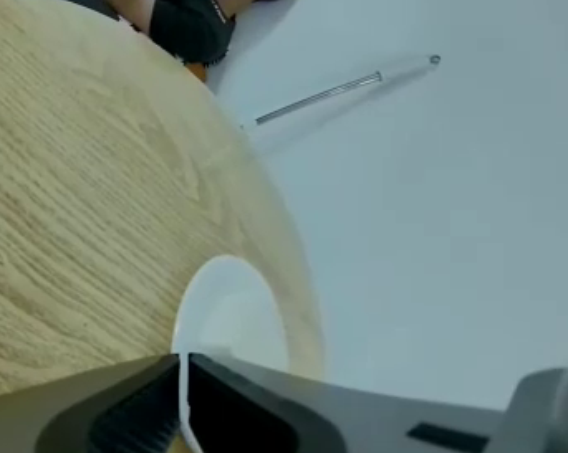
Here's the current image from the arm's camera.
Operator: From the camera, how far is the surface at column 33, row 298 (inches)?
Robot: I'd estimate 2 inches.
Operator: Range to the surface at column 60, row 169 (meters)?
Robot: It's 0.08 meters away.
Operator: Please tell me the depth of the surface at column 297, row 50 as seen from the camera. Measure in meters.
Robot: Close to 0.67 meters.
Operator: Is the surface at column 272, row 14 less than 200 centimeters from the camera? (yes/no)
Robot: Yes
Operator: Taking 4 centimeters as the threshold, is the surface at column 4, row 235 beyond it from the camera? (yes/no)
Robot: Yes
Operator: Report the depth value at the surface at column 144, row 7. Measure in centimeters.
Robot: About 37 centimeters from the camera.
